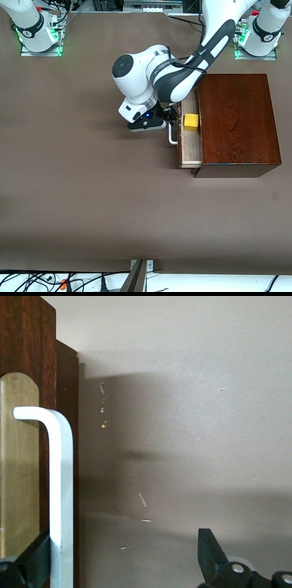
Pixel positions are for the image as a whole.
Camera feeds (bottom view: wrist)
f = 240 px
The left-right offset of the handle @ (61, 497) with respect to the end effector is 1.4 inches left.
